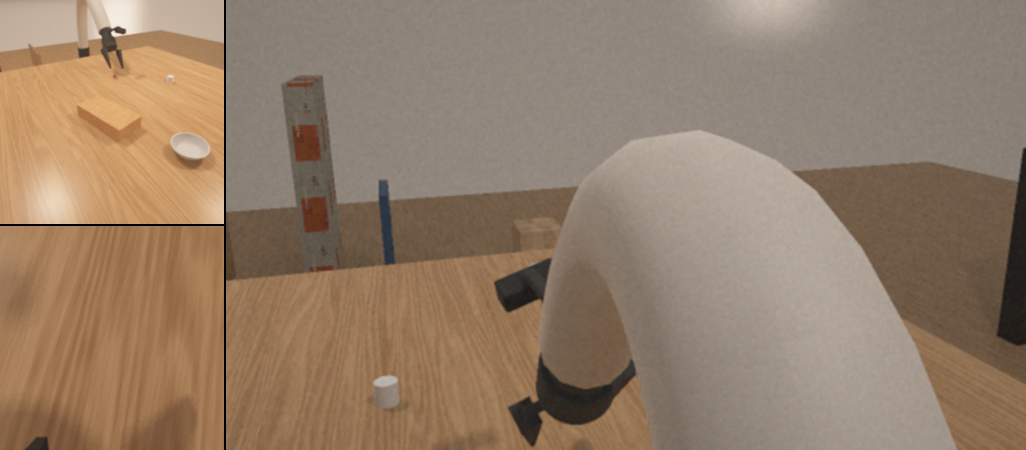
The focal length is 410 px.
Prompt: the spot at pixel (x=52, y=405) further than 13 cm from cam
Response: Yes.

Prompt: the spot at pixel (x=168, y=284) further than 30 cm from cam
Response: No.

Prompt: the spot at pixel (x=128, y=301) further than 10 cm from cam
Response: Yes.

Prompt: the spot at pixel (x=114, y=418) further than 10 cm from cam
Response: Yes.

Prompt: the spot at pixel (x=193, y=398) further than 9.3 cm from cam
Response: Yes.

